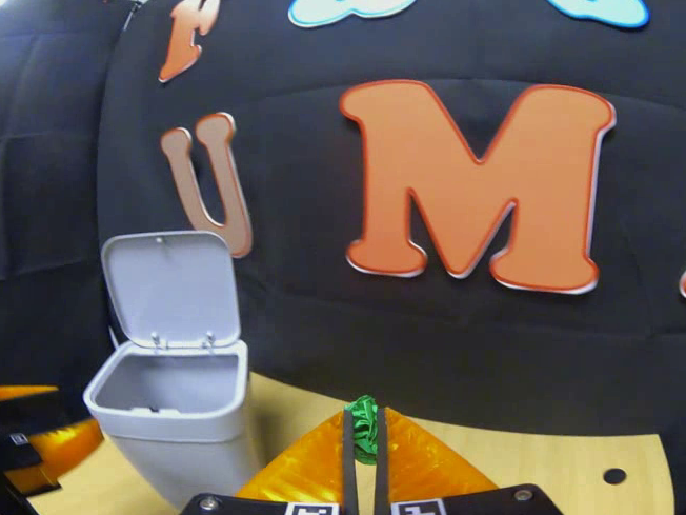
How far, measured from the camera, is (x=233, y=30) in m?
0.50

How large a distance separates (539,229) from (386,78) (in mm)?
297

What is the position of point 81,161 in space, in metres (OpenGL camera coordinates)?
(-0.691, 0.292, -0.654)

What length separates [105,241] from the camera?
28.28 inches

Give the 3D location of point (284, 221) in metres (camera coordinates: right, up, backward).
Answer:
(-0.094, 0.066, -0.534)

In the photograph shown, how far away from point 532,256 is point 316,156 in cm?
33.8

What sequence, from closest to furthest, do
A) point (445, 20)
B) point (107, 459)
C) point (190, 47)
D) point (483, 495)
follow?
1. point (483, 495)
2. point (445, 20)
3. point (107, 459)
4. point (190, 47)

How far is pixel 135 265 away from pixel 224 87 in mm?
401

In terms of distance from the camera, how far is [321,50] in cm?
42.7

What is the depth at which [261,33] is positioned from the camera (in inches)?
18.54

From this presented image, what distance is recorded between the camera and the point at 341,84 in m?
0.43

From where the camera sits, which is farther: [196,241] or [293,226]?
[293,226]

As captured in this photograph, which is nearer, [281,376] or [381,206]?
[381,206]

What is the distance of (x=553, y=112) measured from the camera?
0.30 meters

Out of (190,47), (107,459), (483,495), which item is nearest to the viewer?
(483,495)

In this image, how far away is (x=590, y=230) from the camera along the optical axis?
324 mm

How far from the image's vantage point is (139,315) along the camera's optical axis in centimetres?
42.2

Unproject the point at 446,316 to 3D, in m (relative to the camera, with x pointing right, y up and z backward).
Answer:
(0.147, -0.094, -0.454)

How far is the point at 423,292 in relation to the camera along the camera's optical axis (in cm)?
46.0

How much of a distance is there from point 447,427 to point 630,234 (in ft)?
1.55

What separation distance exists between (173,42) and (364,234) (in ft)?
2.39

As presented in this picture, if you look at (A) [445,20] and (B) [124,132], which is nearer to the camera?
(A) [445,20]

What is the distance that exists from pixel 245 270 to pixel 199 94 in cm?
42.0
